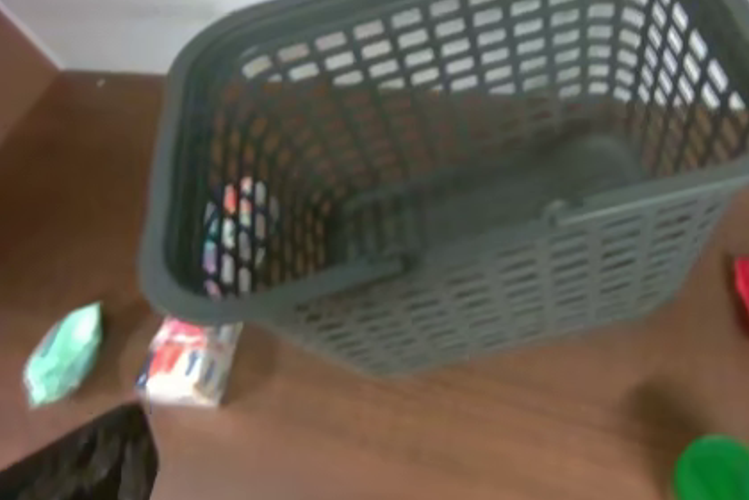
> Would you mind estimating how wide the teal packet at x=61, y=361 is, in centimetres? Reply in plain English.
The real-world width of the teal packet at x=61, y=361 is close to 6.3 centimetres.
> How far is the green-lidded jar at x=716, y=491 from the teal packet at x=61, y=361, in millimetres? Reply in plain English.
The estimated distance from the teal packet at x=61, y=361 to the green-lidded jar at x=716, y=491 is 663 millimetres.
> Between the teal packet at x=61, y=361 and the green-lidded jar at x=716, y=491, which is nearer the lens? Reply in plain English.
Of the green-lidded jar at x=716, y=491 and the teal packet at x=61, y=361, nearest the camera position is the green-lidded jar.
